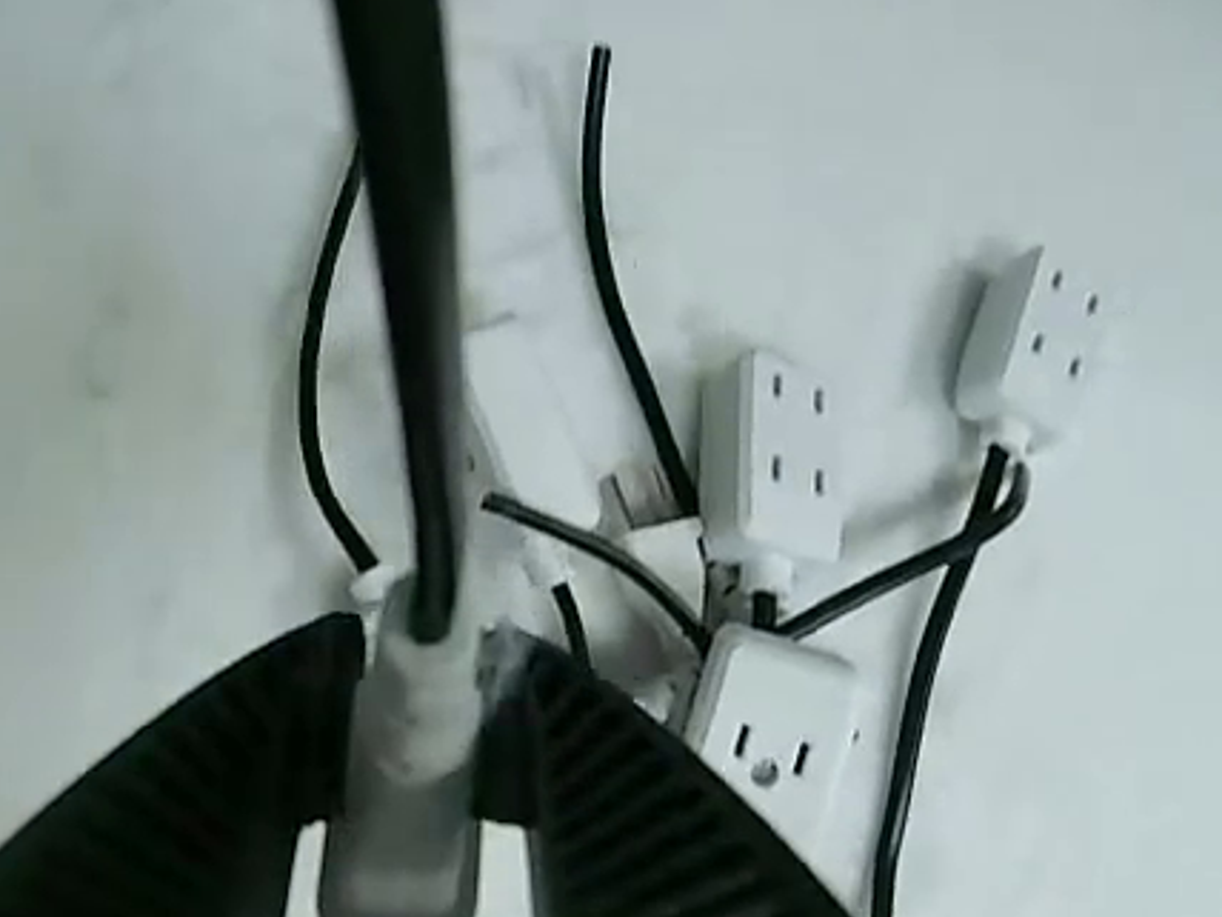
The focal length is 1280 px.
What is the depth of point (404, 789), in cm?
11.7
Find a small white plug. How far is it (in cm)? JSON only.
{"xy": [772, 724], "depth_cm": 25.6}
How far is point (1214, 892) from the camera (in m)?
0.322
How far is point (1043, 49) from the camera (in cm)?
39.0
